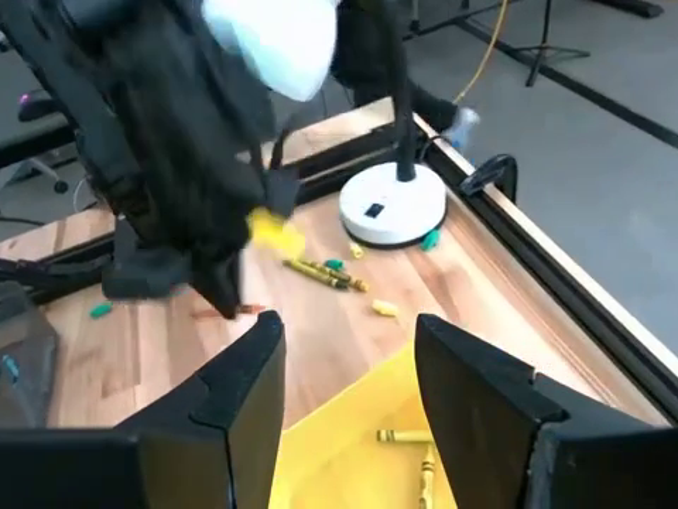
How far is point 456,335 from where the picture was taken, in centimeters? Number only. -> 9.2
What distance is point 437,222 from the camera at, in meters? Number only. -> 0.521
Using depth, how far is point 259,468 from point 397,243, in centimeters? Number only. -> 45.6
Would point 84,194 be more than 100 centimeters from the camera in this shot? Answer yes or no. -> yes
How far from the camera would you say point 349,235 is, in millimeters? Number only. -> 549
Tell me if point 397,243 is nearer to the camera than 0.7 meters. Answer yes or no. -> yes
